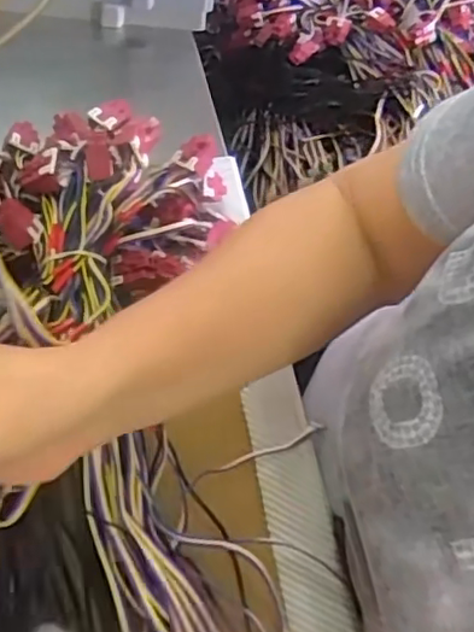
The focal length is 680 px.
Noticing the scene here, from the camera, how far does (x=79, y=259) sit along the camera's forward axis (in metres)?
0.405

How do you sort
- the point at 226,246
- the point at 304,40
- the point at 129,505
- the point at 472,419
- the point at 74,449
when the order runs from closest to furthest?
the point at 472,419 < the point at 74,449 < the point at 226,246 < the point at 129,505 < the point at 304,40

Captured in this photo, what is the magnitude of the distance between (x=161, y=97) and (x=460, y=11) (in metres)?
0.392

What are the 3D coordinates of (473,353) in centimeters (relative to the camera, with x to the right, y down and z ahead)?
(7.6, 1.0, 24.8)

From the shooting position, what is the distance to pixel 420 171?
323 millimetres

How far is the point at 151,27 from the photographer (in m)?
0.716

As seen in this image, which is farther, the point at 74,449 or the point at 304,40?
the point at 304,40

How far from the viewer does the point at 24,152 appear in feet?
1.498

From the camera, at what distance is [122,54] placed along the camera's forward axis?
717mm

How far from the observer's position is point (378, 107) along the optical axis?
750 mm

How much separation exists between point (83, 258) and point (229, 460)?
0.146 m

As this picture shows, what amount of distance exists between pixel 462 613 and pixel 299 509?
19.7 centimetres

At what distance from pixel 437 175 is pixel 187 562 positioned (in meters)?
0.239

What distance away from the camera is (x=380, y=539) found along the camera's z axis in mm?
278

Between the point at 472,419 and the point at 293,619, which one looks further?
the point at 293,619

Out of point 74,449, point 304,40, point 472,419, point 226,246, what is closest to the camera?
point 472,419

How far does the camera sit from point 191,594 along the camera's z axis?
0.386 metres

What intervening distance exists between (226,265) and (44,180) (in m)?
0.152

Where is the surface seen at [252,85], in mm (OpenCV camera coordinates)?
(20, -285, 821)

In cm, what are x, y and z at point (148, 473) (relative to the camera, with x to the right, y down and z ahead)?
(-5.2, 8.6, 40.4)

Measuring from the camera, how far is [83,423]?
27.8 cm

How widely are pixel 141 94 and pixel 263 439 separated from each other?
45.5cm

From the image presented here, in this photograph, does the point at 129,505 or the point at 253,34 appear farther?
the point at 253,34
